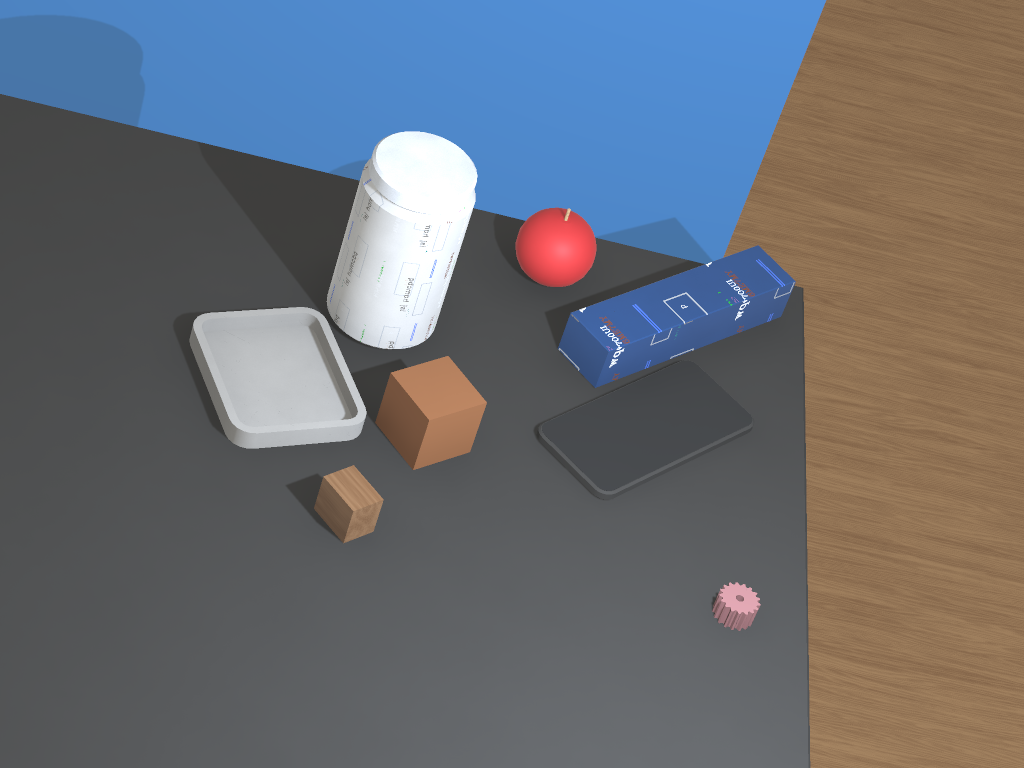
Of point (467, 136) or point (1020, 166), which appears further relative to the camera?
point (1020, 166)

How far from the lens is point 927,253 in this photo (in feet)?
12.733

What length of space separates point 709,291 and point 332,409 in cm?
31.7

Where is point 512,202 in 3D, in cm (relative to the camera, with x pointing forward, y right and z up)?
(266.3, 0.0, 16.5)

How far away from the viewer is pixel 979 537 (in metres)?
3.502

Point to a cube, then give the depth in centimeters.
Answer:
(430, 412), 198.7 centimeters

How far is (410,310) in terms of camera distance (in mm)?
2065

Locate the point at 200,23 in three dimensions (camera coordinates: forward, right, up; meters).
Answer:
(2.553, -0.271, 0.314)

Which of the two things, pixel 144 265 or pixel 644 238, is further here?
pixel 644 238

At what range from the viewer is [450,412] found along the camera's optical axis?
6.537ft

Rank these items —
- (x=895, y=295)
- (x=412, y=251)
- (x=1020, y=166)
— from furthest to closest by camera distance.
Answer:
(x=1020, y=166)
(x=895, y=295)
(x=412, y=251)

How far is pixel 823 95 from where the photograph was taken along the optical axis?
4.083 meters

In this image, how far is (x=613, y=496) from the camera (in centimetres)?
204.0

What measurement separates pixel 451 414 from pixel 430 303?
112mm

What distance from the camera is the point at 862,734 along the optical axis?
3221mm

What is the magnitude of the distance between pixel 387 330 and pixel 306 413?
95 mm

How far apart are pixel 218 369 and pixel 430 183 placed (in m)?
0.196

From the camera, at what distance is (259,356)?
2.053 meters

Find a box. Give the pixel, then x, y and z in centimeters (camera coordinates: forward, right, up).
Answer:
(675, 315), at (214.4, 11.9, 5.0)
